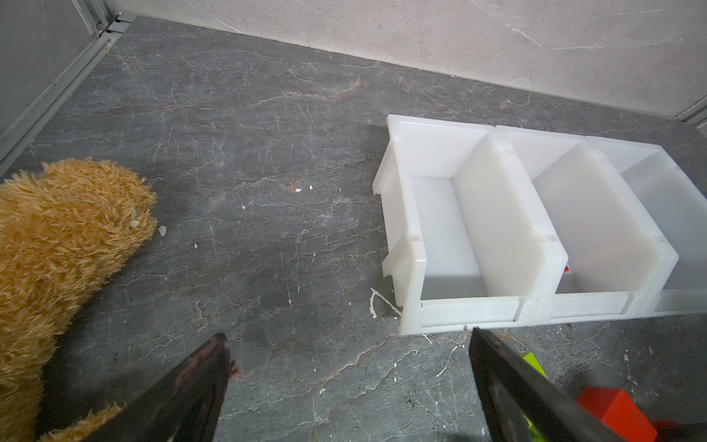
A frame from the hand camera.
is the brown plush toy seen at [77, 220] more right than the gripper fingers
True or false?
False.

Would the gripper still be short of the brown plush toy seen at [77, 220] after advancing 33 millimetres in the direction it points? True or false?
True.

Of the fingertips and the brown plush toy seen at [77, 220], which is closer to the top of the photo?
The brown plush toy seen at [77, 220].

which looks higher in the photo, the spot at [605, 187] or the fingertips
The spot at [605, 187].

